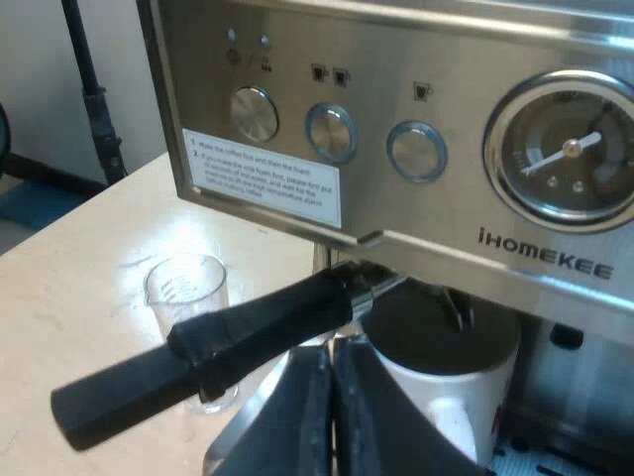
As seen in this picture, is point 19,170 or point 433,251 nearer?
point 433,251

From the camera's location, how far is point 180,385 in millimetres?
224

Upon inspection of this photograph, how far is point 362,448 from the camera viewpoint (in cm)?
8.3

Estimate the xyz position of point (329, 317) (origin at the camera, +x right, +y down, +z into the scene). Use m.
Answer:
(0.001, 0.029, 0.251)

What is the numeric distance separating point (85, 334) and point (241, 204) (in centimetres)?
33.3

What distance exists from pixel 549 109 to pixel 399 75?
43 mm

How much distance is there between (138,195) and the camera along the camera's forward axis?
0.689 metres

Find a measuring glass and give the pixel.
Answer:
(188, 288)

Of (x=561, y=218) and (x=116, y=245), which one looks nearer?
(x=561, y=218)

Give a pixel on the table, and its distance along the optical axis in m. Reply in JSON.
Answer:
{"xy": [69, 278], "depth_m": 0.576}

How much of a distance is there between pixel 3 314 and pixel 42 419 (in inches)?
5.43

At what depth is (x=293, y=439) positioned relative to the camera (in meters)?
0.080

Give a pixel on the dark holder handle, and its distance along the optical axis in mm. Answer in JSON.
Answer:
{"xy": [228, 347], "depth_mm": 229}

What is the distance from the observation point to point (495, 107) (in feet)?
0.553

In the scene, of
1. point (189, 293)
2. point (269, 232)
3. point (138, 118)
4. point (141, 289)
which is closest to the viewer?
point (189, 293)

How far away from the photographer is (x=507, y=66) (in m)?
0.161

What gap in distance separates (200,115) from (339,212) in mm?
64

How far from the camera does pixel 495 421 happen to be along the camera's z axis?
0.311 metres

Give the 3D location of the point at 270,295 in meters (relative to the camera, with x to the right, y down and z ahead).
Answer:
(-0.023, 0.019, 0.250)

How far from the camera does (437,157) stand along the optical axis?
186 millimetres
